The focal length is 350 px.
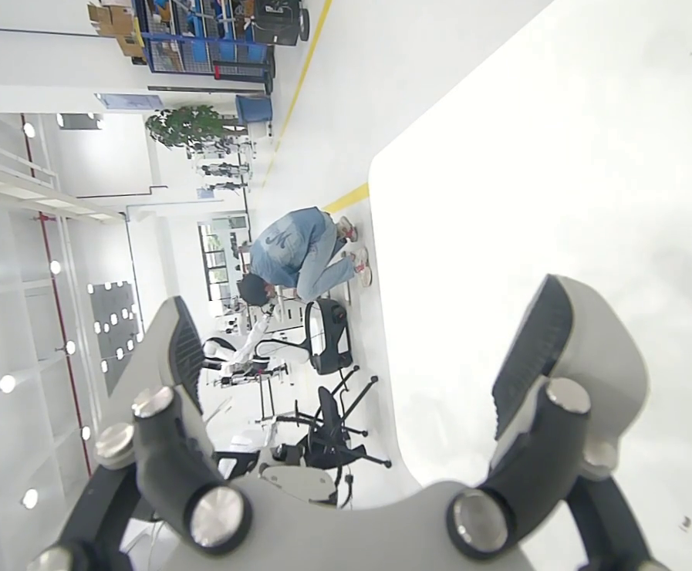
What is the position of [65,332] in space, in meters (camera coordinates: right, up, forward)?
(-4.711, -0.778, 5.912)

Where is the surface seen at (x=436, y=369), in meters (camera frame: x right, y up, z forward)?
(0.133, -0.123, 0.507)

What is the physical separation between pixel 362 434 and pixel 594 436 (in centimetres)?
332.1

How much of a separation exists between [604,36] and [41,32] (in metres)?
5.964

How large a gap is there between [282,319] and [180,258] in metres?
3.669

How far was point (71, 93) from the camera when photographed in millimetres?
4233

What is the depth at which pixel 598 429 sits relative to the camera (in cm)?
7.4

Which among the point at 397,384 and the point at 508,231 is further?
the point at 397,384

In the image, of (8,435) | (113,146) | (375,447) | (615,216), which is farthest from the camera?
(113,146)

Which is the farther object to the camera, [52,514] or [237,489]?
[52,514]

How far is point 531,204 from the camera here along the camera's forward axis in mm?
303

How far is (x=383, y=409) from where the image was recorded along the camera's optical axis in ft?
8.572

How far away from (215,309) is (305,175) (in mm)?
3628

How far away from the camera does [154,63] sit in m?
4.283

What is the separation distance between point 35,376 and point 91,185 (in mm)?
3187

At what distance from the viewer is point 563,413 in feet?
0.225

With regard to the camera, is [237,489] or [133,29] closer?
[237,489]

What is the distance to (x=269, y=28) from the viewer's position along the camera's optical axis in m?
3.250

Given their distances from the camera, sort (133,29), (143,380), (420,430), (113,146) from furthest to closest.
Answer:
(113,146), (133,29), (420,430), (143,380)

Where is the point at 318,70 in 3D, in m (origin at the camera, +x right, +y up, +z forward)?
(-0.238, 1.923, 3.009)

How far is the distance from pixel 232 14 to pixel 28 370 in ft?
18.029

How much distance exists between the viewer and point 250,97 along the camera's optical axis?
503.9 centimetres

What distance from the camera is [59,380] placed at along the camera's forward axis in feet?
18.443
